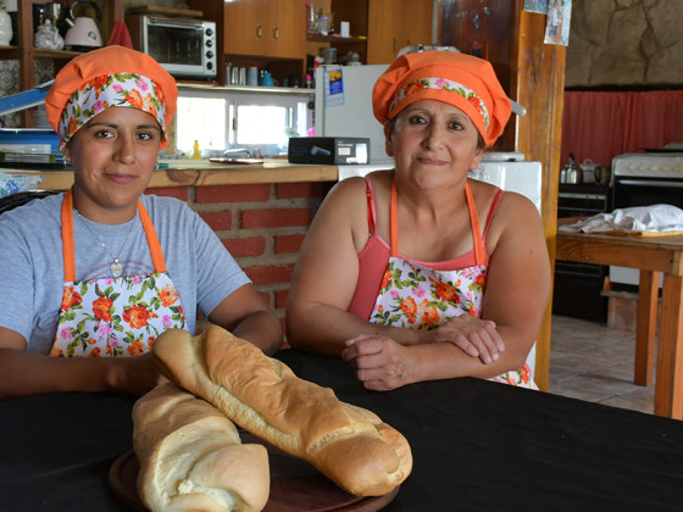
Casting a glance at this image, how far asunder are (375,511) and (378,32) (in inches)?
301

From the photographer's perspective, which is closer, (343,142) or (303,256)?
(303,256)

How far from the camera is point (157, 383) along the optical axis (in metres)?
1.22

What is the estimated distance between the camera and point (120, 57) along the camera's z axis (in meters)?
1.62

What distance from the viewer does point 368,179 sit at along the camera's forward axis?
2070mm

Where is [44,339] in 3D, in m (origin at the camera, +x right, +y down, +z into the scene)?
(-0.57, 0.16, 1.61)

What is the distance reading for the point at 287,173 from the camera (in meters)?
2.92

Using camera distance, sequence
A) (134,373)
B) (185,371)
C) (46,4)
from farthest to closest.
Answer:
(46,4) > (134,373) > (185,371)

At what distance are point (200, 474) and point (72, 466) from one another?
24cm

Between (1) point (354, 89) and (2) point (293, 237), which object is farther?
(1) point (354, 89)

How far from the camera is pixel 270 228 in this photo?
299cm

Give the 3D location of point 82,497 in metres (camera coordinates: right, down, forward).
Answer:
(-0.27, 0.25, 0.87)

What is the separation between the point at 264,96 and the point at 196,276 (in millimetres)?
5942

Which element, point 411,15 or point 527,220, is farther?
point 411,15

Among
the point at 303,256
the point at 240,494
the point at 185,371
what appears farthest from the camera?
the point at 303,256

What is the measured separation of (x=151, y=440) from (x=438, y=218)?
4.04ft

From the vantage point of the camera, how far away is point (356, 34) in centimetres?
810

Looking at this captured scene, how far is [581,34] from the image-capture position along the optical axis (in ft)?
26.4

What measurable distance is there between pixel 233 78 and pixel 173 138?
0.74 metres

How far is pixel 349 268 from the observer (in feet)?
6.33

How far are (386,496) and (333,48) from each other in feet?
24.6

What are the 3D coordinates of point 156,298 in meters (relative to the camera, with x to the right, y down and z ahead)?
(-0.37, 0.08, 1.69)

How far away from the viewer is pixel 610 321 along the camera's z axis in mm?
6209
